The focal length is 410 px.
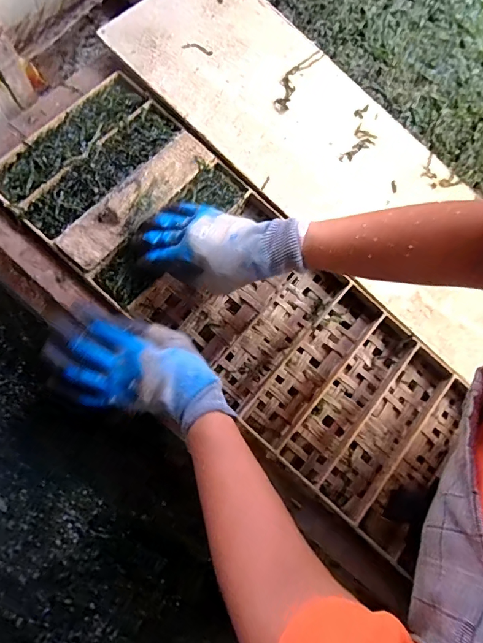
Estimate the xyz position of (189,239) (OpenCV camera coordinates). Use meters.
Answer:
(-0.053, -0.086, 0.413)

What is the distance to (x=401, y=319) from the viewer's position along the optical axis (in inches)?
20.93

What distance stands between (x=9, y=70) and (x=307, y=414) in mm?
564

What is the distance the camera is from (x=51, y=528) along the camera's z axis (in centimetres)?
44.4

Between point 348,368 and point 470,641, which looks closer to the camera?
point 470,641

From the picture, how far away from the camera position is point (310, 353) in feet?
1.727

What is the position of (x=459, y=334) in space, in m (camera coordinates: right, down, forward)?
(0.290, 0.015, 0.545)

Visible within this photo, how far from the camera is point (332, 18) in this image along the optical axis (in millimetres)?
598

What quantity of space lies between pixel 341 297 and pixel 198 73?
0.361 meters

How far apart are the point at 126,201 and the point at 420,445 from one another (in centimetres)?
47.2

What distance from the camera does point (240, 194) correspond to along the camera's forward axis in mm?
520

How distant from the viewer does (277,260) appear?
0.395 metres

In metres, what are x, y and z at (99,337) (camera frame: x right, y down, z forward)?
(-0.142, 0.014, 0.404)

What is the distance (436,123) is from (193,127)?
1.231 feet

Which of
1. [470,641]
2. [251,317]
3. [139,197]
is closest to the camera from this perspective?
[470,641]

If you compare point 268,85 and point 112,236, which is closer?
point 112,236

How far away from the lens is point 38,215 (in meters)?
0.476

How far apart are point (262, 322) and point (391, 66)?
1.480 ft

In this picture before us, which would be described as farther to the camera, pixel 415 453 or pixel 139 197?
pixel 415 453

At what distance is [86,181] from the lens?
1.598 feet

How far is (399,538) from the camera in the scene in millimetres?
484

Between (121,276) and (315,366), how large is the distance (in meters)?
0.267

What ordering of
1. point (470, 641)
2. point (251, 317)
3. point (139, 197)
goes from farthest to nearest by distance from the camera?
point (251, 317) > point (139, 197) > point (470, 641)
